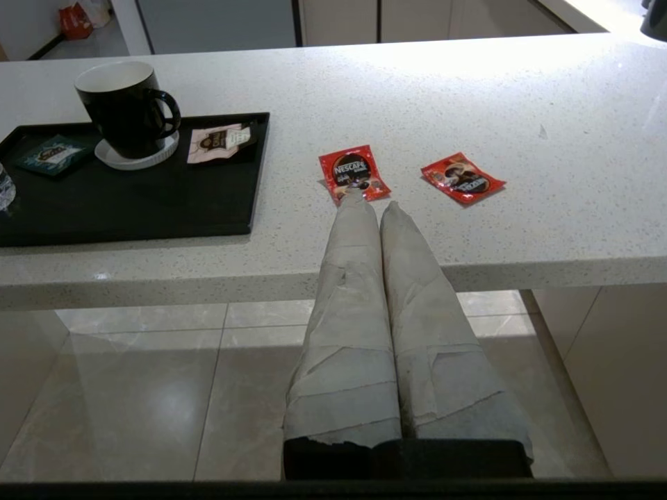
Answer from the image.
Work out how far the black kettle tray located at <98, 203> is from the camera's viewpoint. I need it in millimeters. Roughly 508 mm.
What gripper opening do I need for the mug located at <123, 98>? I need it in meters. Probably around 0.088 m.
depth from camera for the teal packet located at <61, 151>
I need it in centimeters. Its depth is about 58.0 cm.
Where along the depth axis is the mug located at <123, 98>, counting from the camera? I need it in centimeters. Depth: 50.5 cm.
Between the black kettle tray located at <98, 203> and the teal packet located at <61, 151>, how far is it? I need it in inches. Estimated: 5.4 in.
